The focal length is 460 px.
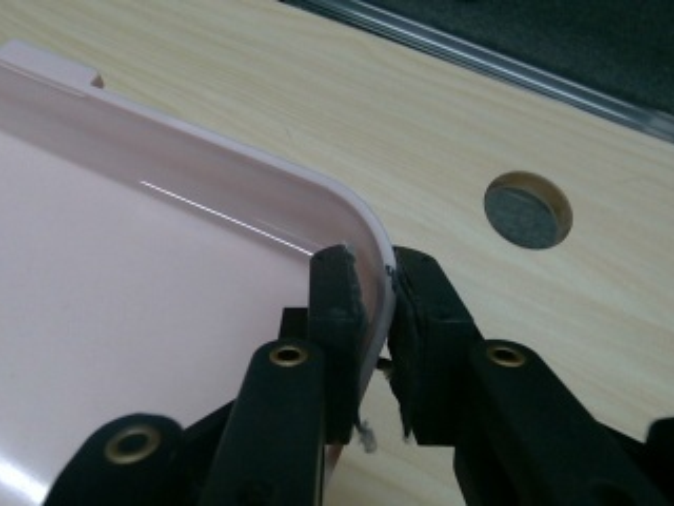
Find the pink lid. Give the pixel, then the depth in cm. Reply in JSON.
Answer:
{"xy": [74, 277], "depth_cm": 16.4}

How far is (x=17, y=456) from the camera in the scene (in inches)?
5.46

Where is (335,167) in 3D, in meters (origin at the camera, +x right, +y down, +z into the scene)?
(-0.001, -0.049, 0.261)

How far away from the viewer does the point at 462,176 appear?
0.865ft

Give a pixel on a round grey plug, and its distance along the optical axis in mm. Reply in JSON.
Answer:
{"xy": [527, 207], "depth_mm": 267}

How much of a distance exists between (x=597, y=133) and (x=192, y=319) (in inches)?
10.31

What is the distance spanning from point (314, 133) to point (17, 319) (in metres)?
0.177

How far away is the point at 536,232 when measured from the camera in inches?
10.15

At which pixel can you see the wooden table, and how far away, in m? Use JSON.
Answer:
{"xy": [559, 117], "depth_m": 0.286}

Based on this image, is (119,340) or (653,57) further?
(653,57)

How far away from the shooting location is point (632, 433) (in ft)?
0.690

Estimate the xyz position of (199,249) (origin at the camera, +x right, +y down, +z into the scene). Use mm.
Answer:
(-51, -1, 167)

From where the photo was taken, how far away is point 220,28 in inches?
11.86

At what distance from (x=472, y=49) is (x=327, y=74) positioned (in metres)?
1.023

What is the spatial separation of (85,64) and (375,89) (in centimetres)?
18.3

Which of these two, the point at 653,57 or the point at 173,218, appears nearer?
the point at 173,218

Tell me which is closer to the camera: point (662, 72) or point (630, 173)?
point (630, 173)

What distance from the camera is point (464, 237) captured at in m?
0.247

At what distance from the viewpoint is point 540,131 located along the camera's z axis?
0.920ft

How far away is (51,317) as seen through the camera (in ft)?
0.524
